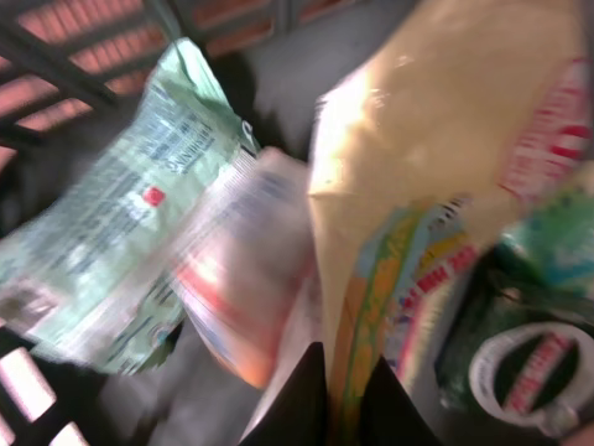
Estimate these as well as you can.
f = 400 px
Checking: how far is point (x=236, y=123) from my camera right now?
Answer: That's 15.1 cm.
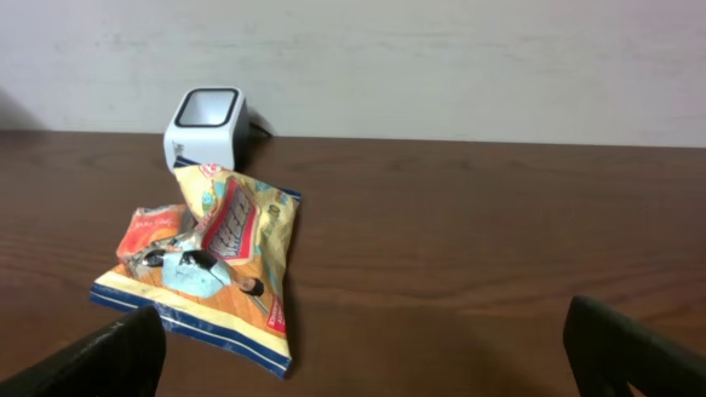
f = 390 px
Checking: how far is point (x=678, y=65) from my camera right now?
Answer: That's 50.9 cm.
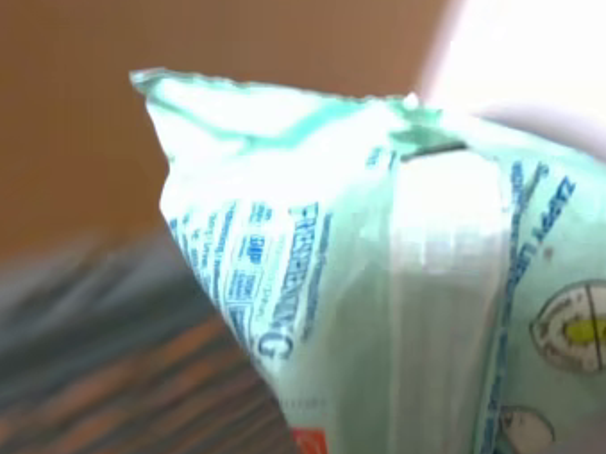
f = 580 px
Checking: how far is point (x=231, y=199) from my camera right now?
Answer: That's 8.4 cm.
